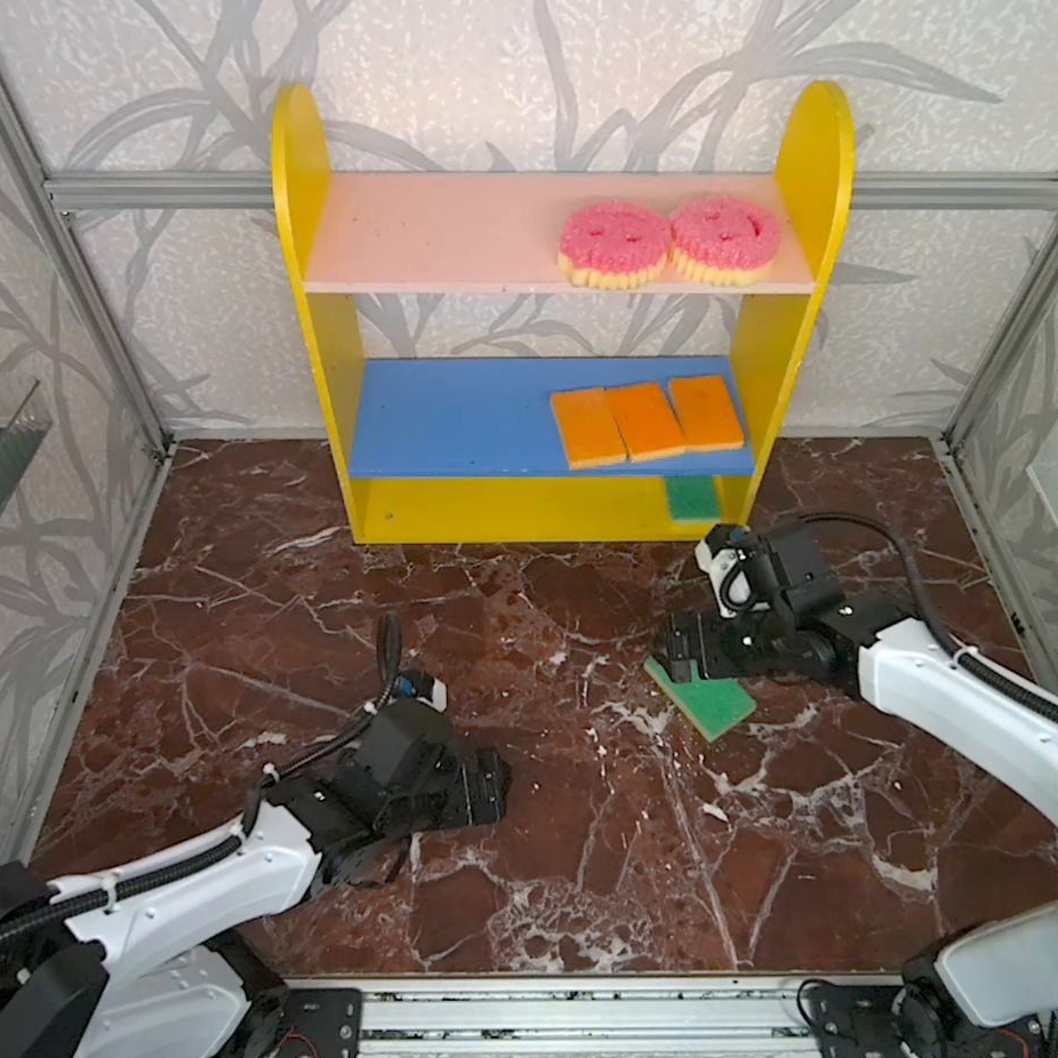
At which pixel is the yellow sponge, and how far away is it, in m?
(590, 431), 1.042 m
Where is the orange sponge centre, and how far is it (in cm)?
(646, 422), 103.8 cm
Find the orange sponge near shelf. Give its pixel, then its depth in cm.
(707, 417), 103.9 cm
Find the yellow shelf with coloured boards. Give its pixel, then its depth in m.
(435, 450), 1.018 m
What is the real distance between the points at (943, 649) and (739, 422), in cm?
49.3
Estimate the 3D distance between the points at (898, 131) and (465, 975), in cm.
99.4
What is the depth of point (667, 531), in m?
1.11
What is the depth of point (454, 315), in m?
1.13
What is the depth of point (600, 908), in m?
0.82
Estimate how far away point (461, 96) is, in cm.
90.7
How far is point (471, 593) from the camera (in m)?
1.06
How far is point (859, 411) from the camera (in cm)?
127.0
